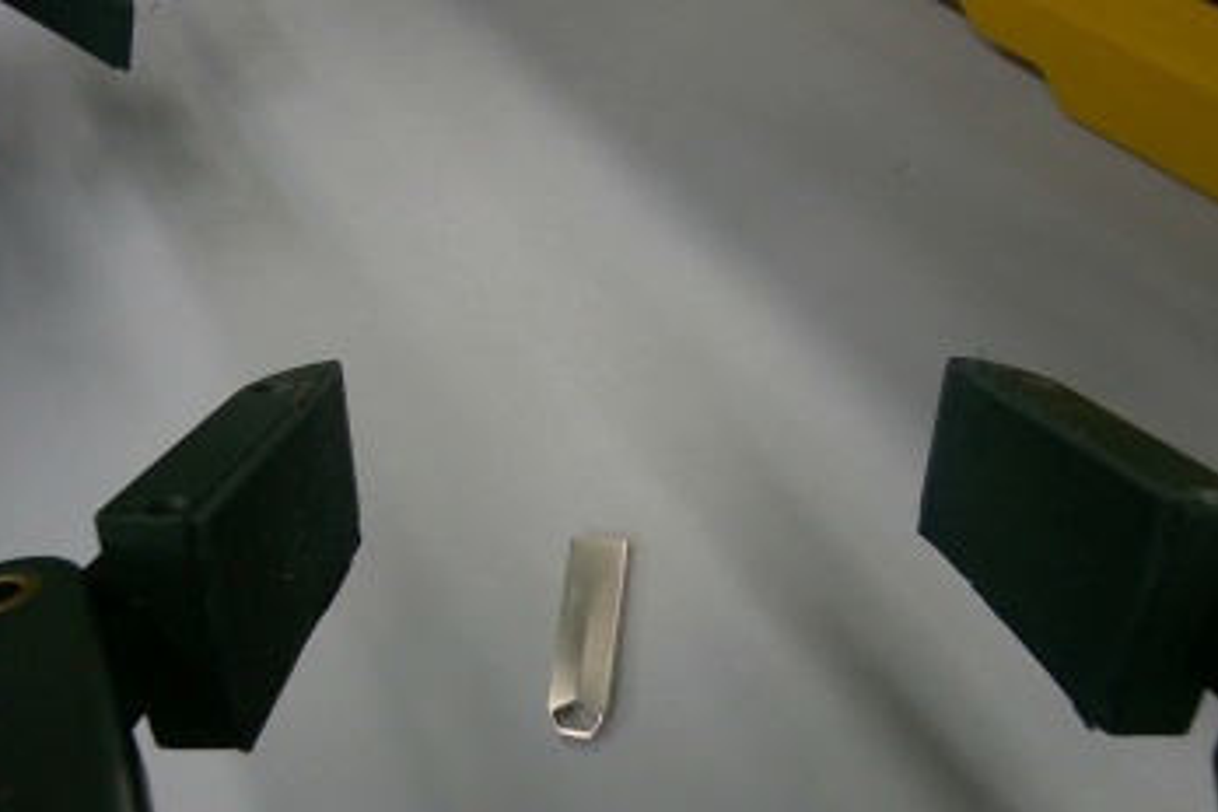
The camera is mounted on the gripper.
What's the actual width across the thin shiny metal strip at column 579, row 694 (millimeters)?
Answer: about 12 millimeters
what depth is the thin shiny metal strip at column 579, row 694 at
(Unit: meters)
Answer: about 0.146 meters
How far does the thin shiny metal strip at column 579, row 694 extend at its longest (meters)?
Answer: about 0.038 meters
